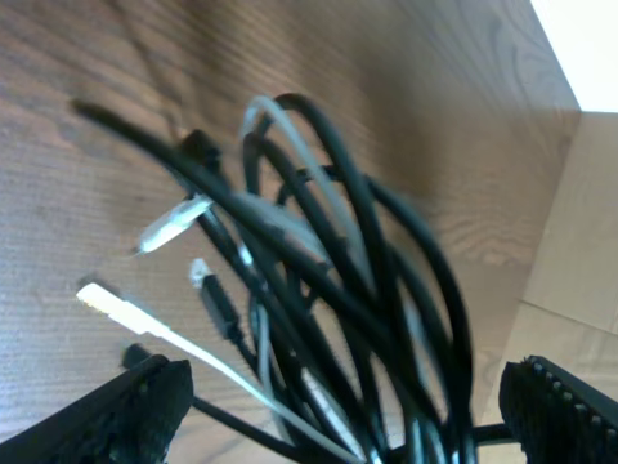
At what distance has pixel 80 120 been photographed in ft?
0.727

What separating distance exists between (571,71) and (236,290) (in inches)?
27.05

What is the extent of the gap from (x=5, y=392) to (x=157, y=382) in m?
0.197

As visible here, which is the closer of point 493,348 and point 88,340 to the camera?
point 88,340

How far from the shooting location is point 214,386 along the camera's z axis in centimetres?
32.7

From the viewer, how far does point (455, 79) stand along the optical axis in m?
0.449

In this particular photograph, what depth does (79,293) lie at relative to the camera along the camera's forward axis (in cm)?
24.3

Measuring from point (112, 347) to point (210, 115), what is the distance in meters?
0.154

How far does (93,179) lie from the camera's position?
0.233 metres

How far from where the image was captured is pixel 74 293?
0.241 metres

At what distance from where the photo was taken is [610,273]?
727mm

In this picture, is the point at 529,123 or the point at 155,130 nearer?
the point at 155,130

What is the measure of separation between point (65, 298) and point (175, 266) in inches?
2.47

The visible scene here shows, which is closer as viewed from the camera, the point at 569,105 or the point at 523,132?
the point at 523,132

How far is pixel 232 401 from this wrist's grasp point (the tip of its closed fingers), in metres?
0.279

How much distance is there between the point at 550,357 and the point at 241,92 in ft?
2.643

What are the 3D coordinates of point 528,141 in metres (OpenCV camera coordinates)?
(0.356, -0.147, 0.645)

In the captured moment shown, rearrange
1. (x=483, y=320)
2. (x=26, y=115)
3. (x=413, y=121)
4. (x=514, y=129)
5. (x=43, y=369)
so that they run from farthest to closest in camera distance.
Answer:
(x=483, y=320) > (x=514, y=129) > (x=413, y=121) > (x=43, y=369) > (x=26, y=115)

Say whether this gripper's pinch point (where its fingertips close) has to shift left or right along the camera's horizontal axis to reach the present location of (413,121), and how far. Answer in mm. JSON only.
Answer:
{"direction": "right", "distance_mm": 99}

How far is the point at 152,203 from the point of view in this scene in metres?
0.257

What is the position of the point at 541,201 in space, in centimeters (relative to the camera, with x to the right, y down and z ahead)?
(45.1, -5.9, 76.9)

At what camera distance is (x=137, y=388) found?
0.269 feet

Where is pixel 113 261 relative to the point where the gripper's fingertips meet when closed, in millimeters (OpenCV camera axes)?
(-120, -17, 156)

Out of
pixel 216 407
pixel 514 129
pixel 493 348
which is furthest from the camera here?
pixel 493 348

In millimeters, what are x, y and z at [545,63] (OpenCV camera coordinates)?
(369, -263, 617)

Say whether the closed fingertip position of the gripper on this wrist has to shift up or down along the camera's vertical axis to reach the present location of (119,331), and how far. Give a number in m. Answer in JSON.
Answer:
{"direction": "down", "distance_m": 0.027}

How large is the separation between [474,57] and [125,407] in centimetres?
50.5
